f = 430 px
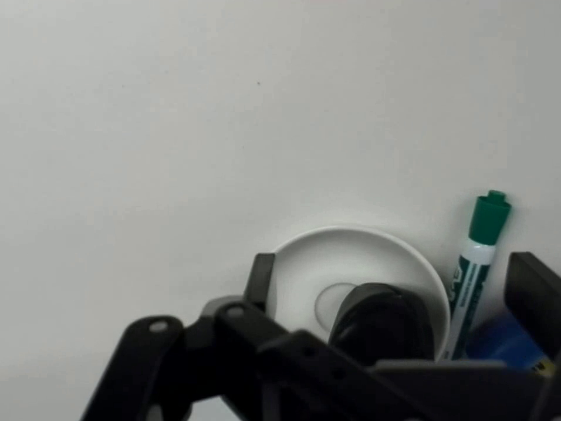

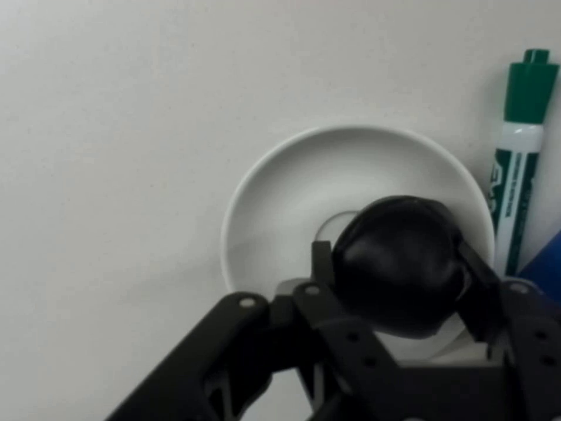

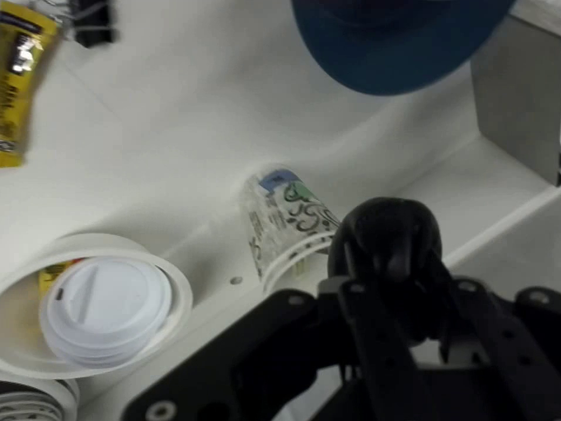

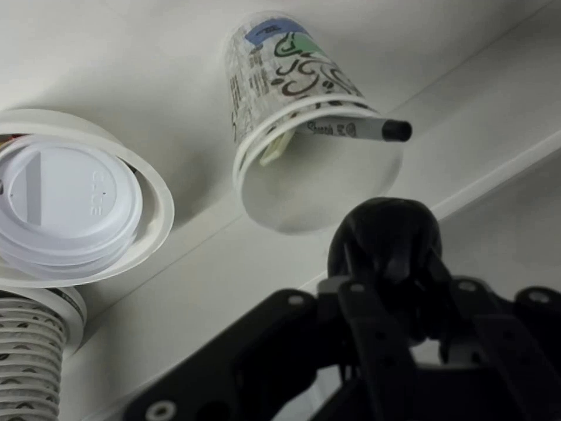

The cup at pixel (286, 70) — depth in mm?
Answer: 223mm
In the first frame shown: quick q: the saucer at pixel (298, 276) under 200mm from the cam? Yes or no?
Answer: no
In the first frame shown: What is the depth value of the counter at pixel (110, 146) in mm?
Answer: 261mm
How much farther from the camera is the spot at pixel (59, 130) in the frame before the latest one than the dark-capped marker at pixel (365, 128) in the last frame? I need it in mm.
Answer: 112mm
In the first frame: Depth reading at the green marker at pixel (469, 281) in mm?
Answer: 231mm
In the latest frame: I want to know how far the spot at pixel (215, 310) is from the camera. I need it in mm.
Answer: 432mm
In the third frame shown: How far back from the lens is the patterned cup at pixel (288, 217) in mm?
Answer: 329mm
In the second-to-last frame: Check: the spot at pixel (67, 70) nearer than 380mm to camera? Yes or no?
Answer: yes
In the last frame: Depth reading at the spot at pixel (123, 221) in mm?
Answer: 317mm
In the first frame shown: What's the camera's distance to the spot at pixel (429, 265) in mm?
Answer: 228mm
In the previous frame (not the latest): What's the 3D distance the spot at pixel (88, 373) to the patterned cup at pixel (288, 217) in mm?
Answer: 231mm
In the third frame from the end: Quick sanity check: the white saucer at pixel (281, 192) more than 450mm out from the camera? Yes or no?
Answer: no
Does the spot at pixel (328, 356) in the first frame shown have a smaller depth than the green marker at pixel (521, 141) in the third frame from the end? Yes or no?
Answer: yes
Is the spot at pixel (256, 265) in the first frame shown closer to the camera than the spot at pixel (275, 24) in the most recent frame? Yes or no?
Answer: yes
